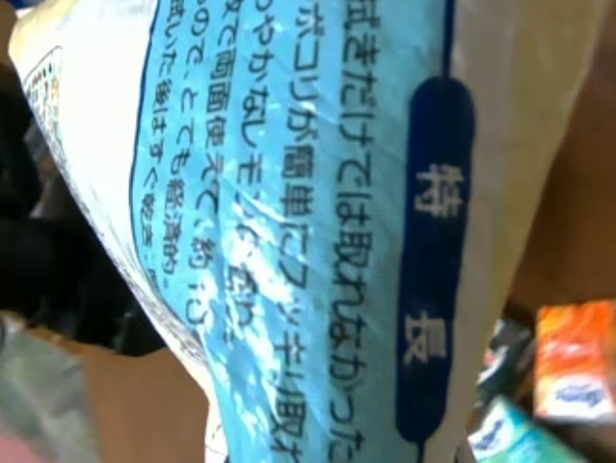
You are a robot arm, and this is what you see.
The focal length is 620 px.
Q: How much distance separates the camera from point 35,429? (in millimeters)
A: 1077
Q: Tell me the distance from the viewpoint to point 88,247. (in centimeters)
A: 33.8
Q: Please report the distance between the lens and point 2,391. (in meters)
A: 1.031
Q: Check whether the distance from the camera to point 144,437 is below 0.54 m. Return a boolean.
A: false
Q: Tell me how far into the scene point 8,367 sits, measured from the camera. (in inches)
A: 40.3
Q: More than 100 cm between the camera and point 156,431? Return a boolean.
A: false
